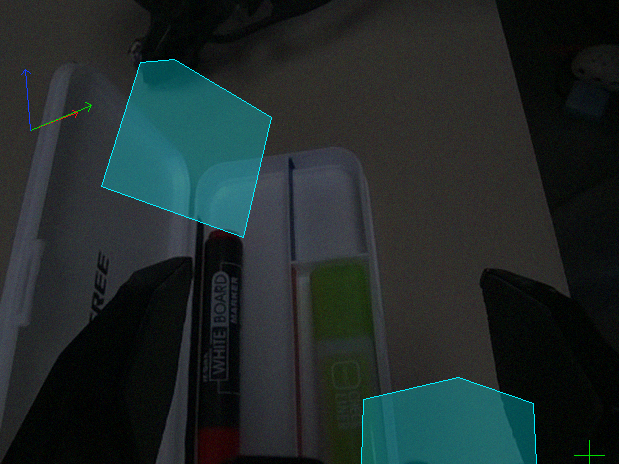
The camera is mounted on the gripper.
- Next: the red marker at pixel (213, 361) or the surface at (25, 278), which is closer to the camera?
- The surface at (25, 278)
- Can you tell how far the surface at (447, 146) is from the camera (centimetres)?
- 27.2 centimeters
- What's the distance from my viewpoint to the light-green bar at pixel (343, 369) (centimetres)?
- 20.9 centimeters
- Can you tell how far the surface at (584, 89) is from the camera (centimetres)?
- 116.4 centimeters
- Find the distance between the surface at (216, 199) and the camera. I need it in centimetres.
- 27.5 centimeters
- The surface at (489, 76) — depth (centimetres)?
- 28.9 centimeters
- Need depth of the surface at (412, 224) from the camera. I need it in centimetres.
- 25.4 centimeters
